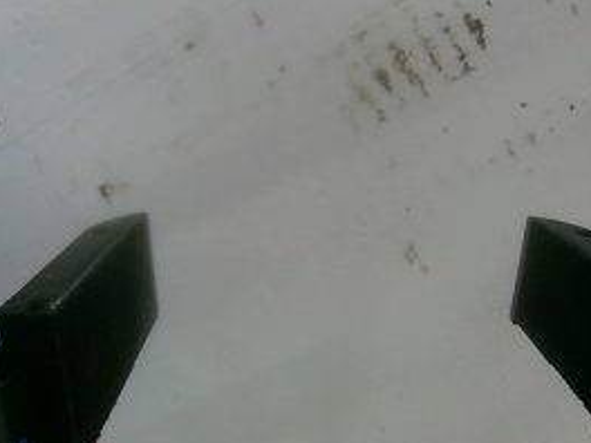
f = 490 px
Question: Estimate the distance that separates the spot at column 72, row 437 and the spot at column 589, row 83. I need it in mm. Tell me briefly.
Answer: 239 millimetres

Question: What is the depth value of the spot at column 565, row 215, in mm? Tell me briefly.
Answer: 227 millimetres, roughly.

Question: For this image, determine the depth of the spot at column 72, row 437. I need it in mm. Tell me briefly.
Answer: I'd say 73 millimetres.

Question: What is the Euclidean distance between the spot at column 191, row 180 and the spot at column 498, row 101, in mm? Tell me briefly.
Answer: About 142 millimetres, straight-line.

